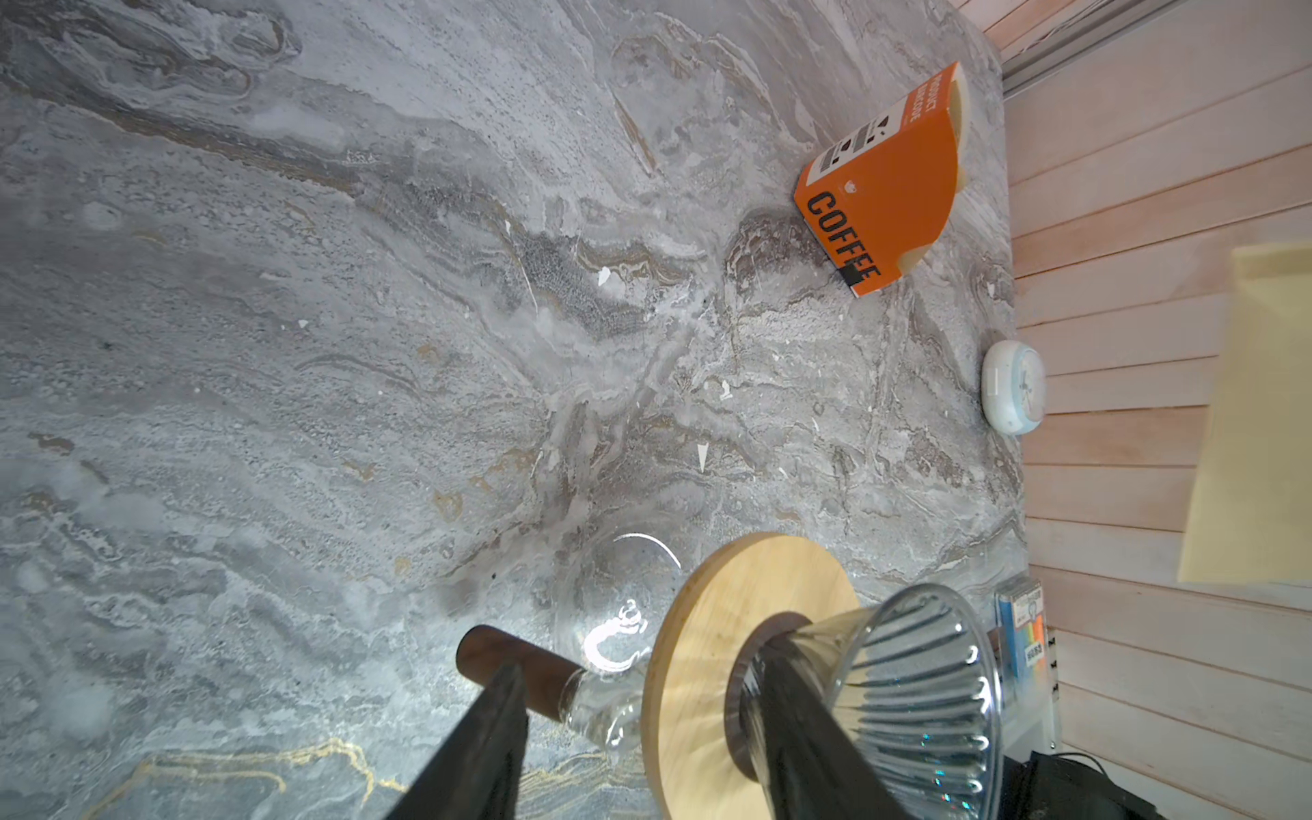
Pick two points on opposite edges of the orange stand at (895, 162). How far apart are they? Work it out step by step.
Real span ~ 9.5 cm
Edges: (868, 123), (942, 232)
Span in pixels = sqrt((942 - 868)**2 + (232 - 123)**2) = 132 px
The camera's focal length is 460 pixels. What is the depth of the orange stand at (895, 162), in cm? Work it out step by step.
Depth = focal length * real span / span in pixels = 460 * 9.5 / 132 = 33.1 cm
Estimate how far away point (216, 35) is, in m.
0.197
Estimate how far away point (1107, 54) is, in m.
0.580
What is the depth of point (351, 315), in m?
0.219
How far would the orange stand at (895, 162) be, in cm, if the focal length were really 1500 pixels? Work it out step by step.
Depth = focal length * real span / span in pixels = 1500 * 9.5 / 132 = 108.0 cm
